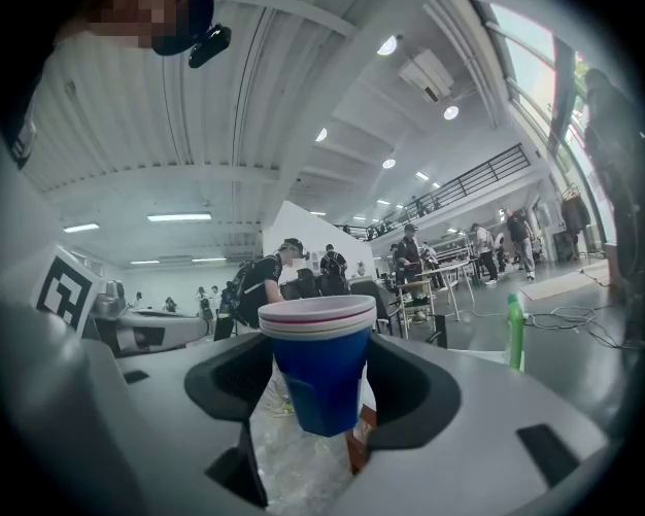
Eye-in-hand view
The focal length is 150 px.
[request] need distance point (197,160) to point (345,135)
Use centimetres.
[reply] Measured in 3D, the distance from point (197,160) to point (345,135) is 516.0cm.
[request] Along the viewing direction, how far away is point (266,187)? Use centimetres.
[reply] Relative to the camera, point (266,187) sits at a depth of 246.9cm.
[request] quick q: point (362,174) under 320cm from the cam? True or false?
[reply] False
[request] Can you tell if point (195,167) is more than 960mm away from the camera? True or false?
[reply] True
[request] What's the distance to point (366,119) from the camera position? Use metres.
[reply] The distance from the camera to point (366,119) is 4.058m.
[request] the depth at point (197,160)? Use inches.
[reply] The camera is separated from point (197,160) by 59.1in.
